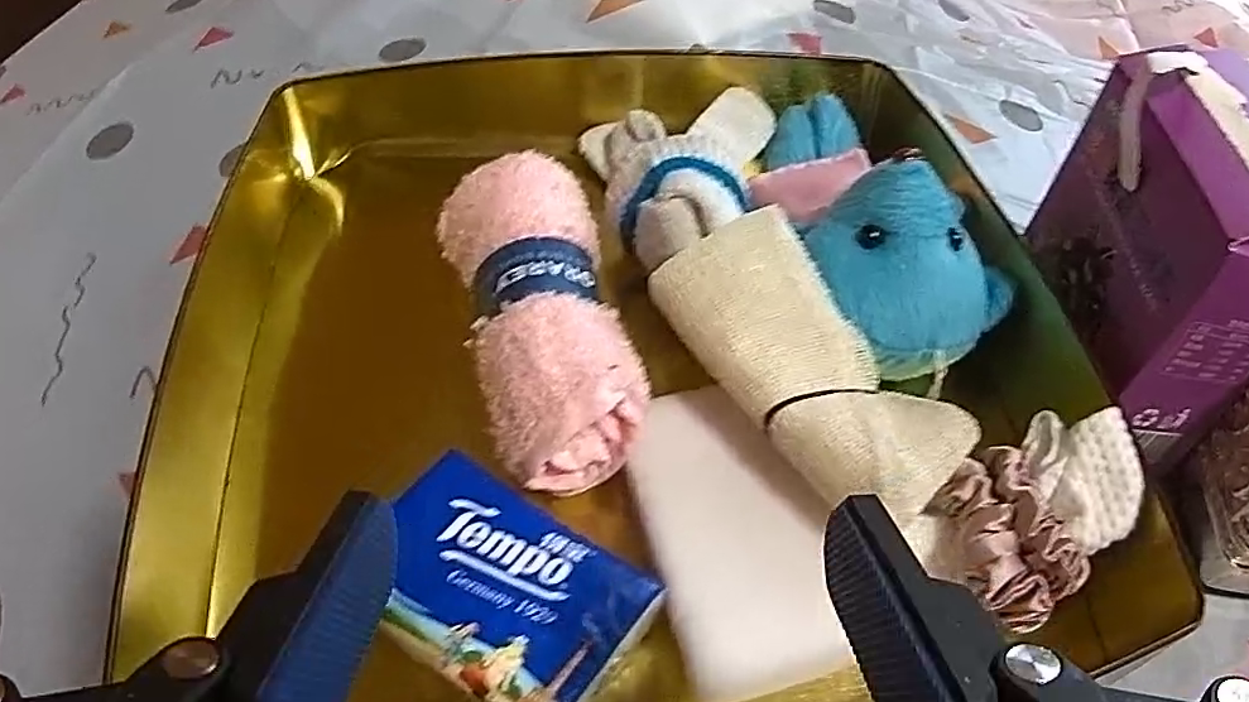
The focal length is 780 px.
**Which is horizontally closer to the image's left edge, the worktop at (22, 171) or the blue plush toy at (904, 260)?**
The worktop

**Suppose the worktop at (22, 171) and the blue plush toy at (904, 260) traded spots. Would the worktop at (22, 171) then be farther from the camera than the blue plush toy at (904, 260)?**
No

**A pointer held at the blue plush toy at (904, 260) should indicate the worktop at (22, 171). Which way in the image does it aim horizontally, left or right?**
Left

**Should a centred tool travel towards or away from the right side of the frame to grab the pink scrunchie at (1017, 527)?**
Towards

